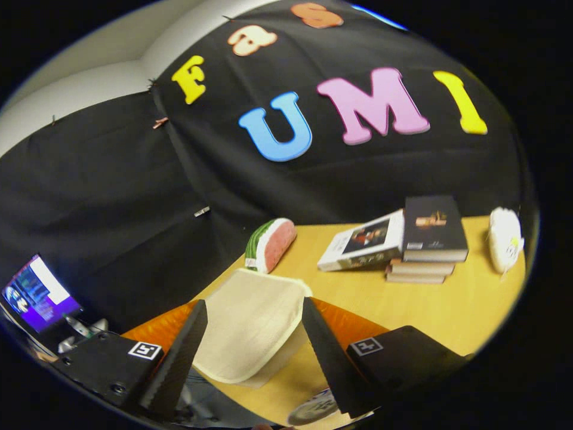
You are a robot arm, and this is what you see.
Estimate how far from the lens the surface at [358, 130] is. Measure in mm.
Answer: 646
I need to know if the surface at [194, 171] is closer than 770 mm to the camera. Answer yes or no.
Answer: No
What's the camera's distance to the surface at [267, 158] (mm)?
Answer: 879
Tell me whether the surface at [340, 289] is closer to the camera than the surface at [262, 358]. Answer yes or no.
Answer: No
